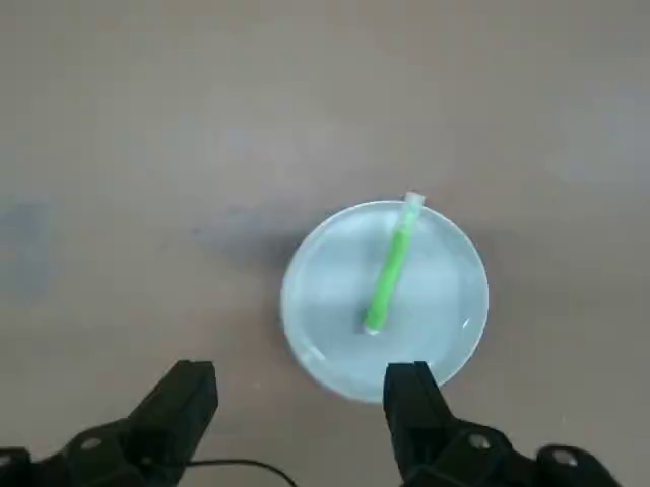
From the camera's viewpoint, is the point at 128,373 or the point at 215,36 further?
the point at 128,373

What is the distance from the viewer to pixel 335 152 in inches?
13.96

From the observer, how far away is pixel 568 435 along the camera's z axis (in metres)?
0.390

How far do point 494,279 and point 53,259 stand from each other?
0.408 m

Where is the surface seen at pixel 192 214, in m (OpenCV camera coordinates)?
(-0.123, -0.030, 0.355)

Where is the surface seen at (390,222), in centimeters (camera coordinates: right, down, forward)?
(5.6, -2.3, 35.6)

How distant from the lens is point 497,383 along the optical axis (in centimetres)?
38.2

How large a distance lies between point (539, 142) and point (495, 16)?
0.392ft

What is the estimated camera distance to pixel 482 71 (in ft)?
1.156

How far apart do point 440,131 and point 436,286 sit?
0.142 m

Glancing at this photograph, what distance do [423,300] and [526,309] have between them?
0.104m

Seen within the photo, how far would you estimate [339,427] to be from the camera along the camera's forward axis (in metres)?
0.379

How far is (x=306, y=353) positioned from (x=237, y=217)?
13.9 cm

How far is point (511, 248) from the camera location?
1.213 ft

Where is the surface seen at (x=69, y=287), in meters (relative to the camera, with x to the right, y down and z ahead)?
(-0.237, 0.037, 0.357)

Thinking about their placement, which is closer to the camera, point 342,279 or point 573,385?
point 342,279

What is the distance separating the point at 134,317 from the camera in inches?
14.24

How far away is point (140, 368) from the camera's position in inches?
14.41

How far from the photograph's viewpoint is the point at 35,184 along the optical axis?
34.6 cm

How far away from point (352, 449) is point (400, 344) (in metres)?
0.116
